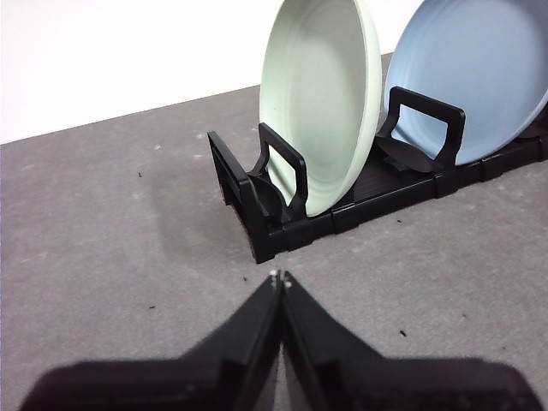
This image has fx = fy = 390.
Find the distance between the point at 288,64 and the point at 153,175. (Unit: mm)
223
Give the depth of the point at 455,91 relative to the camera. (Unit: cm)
40.3
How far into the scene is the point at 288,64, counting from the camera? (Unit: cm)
38.7
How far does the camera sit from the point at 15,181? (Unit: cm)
53.0
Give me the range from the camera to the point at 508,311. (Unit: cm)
25.4
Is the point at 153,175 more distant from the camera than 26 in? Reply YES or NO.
NO
